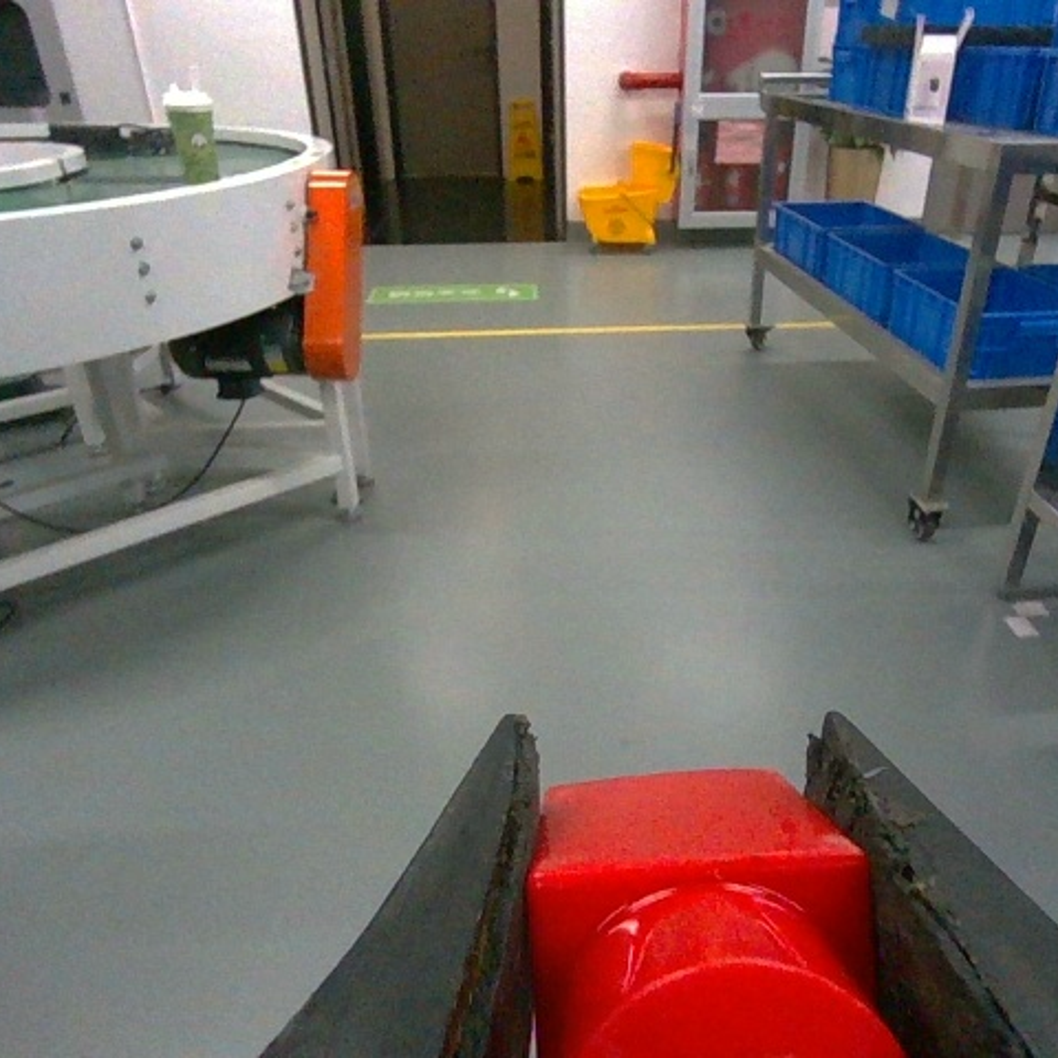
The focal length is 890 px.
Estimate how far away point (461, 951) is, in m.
0.065
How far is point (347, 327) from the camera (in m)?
1.904
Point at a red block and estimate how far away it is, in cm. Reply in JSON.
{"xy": [743, 953], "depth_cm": 6.8}
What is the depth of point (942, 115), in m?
2.216
